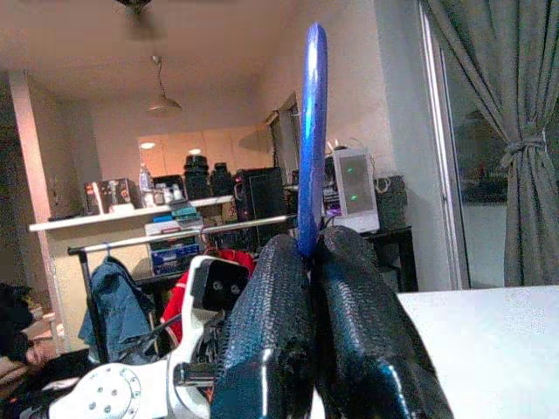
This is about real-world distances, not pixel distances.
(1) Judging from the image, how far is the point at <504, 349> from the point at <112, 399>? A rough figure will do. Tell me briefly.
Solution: Somewhere around 56cm.
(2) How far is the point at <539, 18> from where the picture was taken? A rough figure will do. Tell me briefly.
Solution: Somewhere near 111cm.
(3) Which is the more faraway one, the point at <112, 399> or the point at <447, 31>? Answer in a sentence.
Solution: The point at <447, 31> is the more distant one.
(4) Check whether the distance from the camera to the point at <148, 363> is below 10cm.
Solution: No.
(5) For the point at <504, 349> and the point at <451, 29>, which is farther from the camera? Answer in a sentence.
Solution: My answer is the point at <451, 29>.
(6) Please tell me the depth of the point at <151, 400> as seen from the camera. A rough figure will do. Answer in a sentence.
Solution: Its depth is about 27cm.
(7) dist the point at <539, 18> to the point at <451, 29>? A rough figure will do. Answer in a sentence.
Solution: It's about 27cm.
